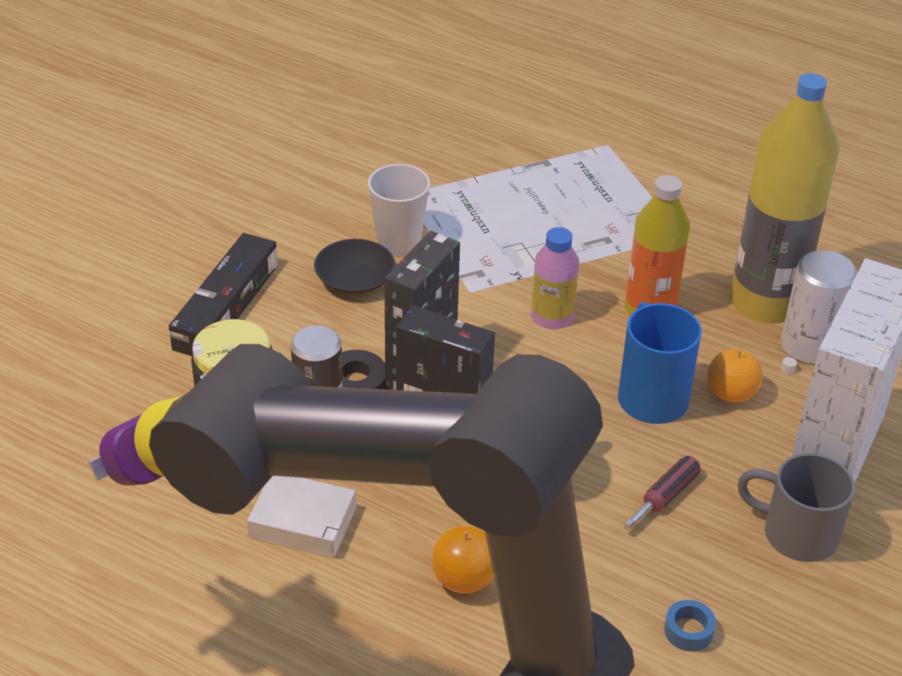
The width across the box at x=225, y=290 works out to 0.06 m.
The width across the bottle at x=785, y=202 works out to 0.09 m.
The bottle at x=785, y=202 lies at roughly 1.72 m from the camera.
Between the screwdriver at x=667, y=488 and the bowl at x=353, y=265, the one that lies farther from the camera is the bowl.
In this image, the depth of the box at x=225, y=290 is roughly 1.80 m.
